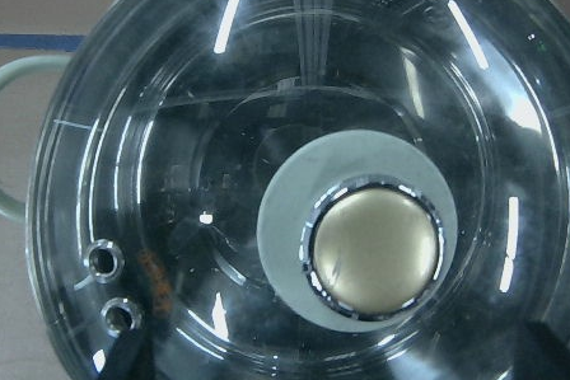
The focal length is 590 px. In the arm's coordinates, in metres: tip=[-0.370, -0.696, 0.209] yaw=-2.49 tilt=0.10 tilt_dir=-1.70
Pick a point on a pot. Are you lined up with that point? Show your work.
Pot: at (332, 160)
Where the gripper would land: (321, 319)
Gap right in the image ≈ 0.005 m
Gap up in the image ≈ 0.046 m
Image right, in the arm's axes = (cos(yaw), sin(yaw)) = (cos(-2.49), sin(-2.49)) = (-0.795, -0.606)
Image up, in the arm's axes = (-sin(yaw), cos(yaw)) = (0.606, -0.795)
Move = gap right * image right + gap up * image up = 0.005 * (-0.795, -0.606) + 0.046 * (0.606, -0.795) = (0.024, -0.040) m
Target = tip + move = (-0.370, -0.696) + (0.024, -0.040) = (-0.346, -0.736) m
Length of the move = sqrt(0.024^2 + (-0.040)^2) = 0.047 m
Lined up (within 0.02 m)? 0.047 >= 0.02, so no
